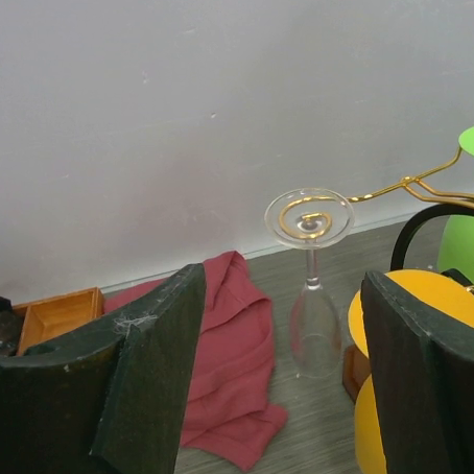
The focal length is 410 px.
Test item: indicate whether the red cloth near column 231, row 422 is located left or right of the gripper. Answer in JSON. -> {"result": "left"}
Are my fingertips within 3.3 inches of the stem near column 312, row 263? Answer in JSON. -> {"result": false}
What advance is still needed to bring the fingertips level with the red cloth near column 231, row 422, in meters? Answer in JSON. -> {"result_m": 0.04}
